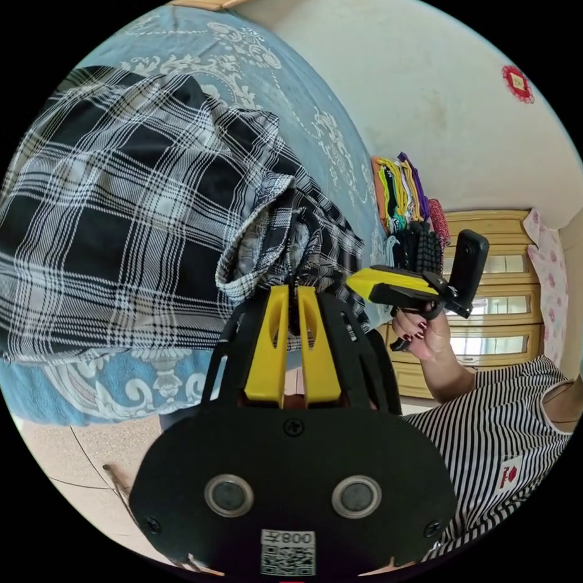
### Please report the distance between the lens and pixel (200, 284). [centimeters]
13.9 cm, roughly.

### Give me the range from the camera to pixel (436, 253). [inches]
25.3 in.

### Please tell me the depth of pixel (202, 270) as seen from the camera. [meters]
It's about 0.140 m away.

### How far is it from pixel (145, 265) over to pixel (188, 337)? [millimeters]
About 63 mm apart.

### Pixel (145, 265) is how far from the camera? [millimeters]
Its depth is about 99 mm.

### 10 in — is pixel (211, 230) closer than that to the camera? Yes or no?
yes

